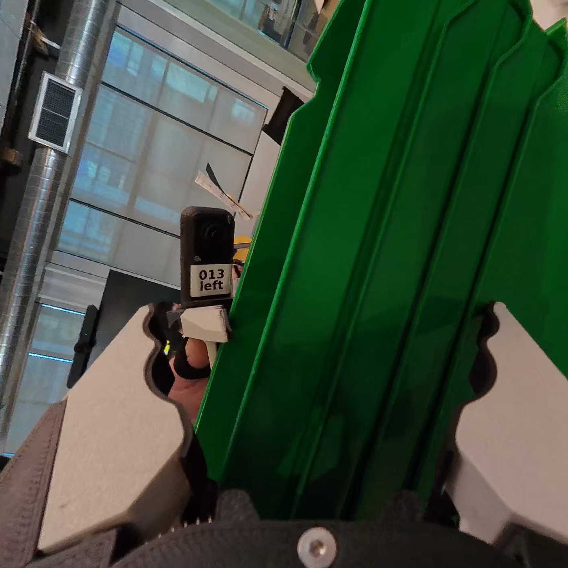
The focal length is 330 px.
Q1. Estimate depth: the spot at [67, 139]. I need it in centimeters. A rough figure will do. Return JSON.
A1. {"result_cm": 401}

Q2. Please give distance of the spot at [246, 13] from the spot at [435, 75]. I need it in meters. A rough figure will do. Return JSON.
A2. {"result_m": 6.11}

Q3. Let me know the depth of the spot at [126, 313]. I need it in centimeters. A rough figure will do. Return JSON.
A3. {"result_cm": 365}

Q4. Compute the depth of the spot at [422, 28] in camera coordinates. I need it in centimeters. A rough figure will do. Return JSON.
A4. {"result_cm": 12}

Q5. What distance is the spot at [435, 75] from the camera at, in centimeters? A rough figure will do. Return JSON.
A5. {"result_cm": 12}

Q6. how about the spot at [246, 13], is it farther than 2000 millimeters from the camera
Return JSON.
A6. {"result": true}

